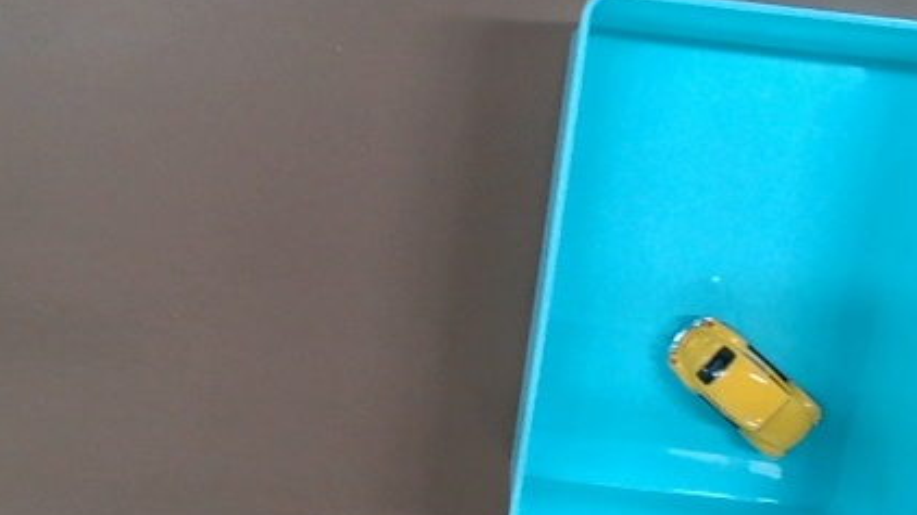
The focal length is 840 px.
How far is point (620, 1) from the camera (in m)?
0.422
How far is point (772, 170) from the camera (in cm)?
52.3
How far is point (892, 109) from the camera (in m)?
0.512
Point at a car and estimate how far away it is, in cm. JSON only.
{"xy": [742, 390], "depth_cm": 52.1}
